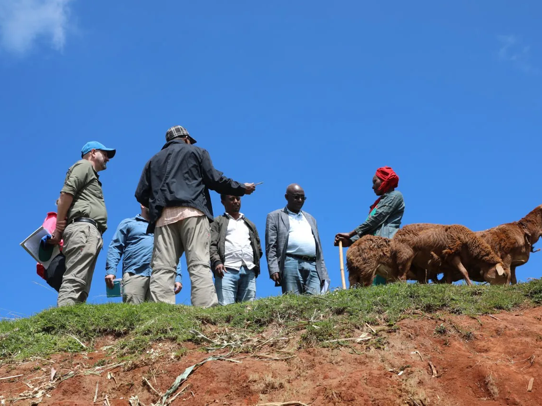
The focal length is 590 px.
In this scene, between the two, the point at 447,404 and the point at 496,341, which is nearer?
the point at 447,404

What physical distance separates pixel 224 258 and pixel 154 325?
2520mm

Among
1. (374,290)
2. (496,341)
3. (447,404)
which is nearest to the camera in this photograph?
(447,404)

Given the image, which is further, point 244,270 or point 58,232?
point 244,270

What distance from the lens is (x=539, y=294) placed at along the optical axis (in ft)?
25.0

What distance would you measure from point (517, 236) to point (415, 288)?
3264 millimetres

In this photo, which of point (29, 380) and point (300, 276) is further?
point (300, 276)

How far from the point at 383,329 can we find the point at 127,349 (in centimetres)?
283

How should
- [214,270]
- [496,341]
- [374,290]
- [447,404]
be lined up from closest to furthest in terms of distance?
[447,404] < [496,341] < [374,290] < [214,270]

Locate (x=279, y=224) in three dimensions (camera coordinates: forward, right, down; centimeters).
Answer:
(966, 14, 36)

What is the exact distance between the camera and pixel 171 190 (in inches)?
310

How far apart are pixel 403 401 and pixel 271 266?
14.8ft

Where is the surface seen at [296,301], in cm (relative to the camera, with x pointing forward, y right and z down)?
(739, 32, 124)

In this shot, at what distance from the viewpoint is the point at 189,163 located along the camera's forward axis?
26.7 feet

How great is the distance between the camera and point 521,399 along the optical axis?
5.18 meters

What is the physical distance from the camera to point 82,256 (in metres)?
7.67

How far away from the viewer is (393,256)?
9.23 m

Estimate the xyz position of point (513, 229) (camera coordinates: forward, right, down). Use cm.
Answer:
(997, 413, 46)

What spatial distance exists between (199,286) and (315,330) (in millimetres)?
1922

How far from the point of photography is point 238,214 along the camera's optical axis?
10.0 meters

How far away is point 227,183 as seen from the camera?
828 cm

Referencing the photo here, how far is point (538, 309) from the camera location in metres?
7.27

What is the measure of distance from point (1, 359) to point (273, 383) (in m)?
3.21
